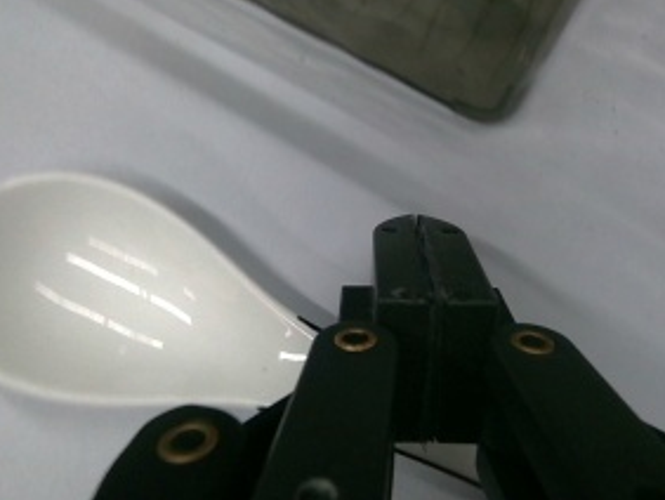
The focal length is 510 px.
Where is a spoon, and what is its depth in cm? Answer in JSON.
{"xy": [93, 307], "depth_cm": 9.4}
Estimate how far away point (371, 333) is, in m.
0.071
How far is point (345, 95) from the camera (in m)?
0.133
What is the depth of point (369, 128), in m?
0.130
